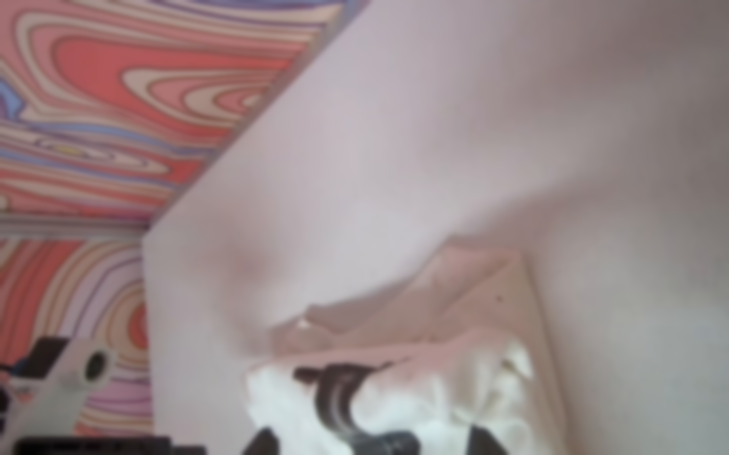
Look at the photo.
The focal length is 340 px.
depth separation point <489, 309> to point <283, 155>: 6.4 in.
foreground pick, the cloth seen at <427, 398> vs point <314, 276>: The cloth seen at <427, 398>.
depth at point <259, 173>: 13.8 in.
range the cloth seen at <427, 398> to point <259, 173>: 11.0 in.
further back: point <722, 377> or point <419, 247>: Point <419, 247>.
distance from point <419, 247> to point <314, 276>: 4.3 in.
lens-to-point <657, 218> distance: 5.0 in.
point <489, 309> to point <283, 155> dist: 9.1 in.
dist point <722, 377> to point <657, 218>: 2.2 in.
